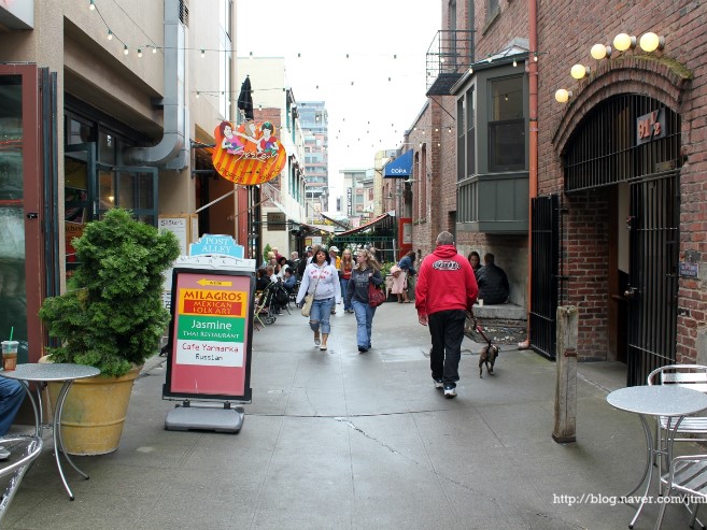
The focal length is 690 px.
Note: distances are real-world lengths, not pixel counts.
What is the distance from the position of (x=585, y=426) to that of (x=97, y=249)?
4.52 meters

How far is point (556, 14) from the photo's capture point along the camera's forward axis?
31.1 feet

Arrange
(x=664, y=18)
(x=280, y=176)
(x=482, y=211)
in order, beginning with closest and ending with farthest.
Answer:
(x=664, y=18) < (x=482, y=211) < (x=280, y=176)

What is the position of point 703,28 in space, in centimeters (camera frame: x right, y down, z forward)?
(295, -200, 580)

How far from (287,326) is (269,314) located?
78 cm

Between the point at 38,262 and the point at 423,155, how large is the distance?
1835 cm

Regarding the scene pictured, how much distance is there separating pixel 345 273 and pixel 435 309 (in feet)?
30.2

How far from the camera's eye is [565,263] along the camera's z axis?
30.9ft

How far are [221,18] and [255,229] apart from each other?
724 centimetres

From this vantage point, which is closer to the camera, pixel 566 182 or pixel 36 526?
pixel 36 526

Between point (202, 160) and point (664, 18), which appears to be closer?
point (664, 18)

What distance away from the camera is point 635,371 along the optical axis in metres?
7.16

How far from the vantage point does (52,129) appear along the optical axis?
6045 millimetres

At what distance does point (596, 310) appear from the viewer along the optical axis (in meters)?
9.40

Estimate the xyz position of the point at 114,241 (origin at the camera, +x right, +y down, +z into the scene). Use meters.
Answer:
(-1.81, -0.18, 5.20)

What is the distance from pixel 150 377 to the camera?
28.3ft

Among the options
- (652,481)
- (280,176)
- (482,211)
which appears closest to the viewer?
(652,481)

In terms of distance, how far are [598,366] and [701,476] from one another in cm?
539

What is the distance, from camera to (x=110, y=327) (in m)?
5.14

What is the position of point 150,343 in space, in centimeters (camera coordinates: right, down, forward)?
(-159, 61, 539)

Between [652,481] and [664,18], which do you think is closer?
[652,481]

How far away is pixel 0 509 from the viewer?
292cm

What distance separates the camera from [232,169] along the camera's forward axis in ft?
40.1
